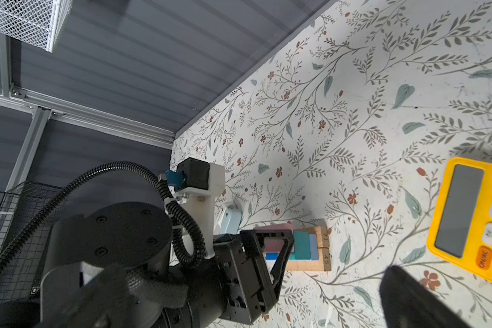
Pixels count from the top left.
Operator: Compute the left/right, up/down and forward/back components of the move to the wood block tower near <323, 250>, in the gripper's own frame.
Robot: 8.9 cm right, 18.7 cm down, 16.8 cm forward.
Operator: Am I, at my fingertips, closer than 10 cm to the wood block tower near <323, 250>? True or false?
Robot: False.
